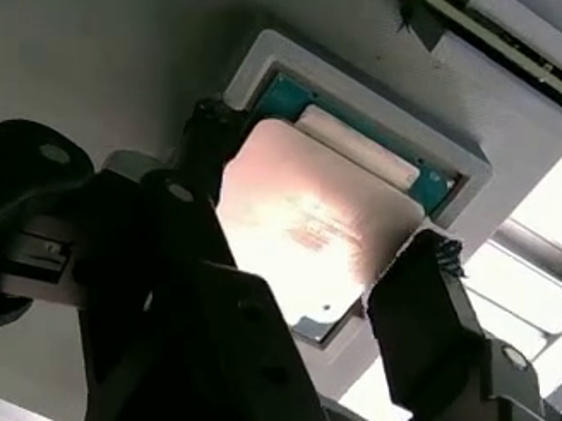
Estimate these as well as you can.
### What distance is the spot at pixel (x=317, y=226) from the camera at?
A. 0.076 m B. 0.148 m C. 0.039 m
B. 0.148 m

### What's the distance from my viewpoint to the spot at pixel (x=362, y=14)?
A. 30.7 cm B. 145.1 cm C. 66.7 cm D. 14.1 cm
D. 14.1 cm

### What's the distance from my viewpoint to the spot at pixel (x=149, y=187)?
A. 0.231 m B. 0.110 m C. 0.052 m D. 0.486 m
B. 0.110 m

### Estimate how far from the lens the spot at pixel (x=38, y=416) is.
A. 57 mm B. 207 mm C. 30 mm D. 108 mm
B. 207 mm

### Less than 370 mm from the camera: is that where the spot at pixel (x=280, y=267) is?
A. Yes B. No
A. Yes

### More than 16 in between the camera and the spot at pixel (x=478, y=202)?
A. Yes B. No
B. No

